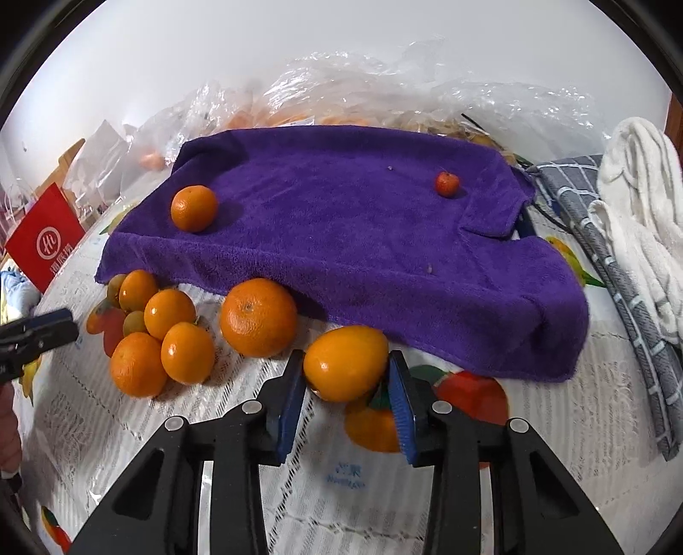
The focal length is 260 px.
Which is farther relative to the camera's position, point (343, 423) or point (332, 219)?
point (332, 219)

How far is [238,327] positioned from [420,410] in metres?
0.087

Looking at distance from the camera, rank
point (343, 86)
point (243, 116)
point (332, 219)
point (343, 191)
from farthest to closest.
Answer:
1. point (243, 116)
2. point (343, 86)
3. point (343, 191)
4. point (332, 219)

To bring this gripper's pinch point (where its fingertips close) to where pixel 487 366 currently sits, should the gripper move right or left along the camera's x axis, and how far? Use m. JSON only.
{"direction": "right", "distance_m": 0.070}

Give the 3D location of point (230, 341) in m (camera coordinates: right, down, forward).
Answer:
(-0.057, 0.025, 0.120)

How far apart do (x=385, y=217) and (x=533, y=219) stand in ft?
0.492

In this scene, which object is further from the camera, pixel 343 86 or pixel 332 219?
pixel 343 86

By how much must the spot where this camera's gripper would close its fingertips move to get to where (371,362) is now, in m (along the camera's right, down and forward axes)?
(0.009, -0.007, -0.024)

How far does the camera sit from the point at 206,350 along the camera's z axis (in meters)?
0.118

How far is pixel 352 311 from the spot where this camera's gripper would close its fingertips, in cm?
2.6

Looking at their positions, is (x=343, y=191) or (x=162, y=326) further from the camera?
(x=343, y=191)

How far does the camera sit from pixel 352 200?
20.9 cm

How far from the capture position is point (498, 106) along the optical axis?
0.607 ft

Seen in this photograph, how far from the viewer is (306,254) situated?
0.173 metres

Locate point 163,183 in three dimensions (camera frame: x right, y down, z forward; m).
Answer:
(-0.187, -0.109, 0.206)

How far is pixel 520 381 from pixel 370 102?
1.037ft

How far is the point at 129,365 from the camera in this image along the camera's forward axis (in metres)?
0.101

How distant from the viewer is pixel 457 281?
153 mm

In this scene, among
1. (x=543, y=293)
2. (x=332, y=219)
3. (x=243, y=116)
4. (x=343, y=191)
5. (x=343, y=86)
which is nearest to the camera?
(x=543, y=293)

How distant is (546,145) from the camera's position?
21.9cm

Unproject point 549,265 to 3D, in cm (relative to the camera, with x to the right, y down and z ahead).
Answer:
(11.2, -1.4, 11.3)

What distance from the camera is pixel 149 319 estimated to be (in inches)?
4.76

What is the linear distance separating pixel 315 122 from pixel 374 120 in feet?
0.234

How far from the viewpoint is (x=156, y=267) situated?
6.20 inches

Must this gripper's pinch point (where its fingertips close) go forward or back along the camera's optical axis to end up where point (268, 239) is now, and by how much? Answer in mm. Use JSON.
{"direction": "forward", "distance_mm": 56}

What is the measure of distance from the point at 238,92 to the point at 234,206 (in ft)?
0.790

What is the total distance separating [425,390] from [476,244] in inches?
4.86
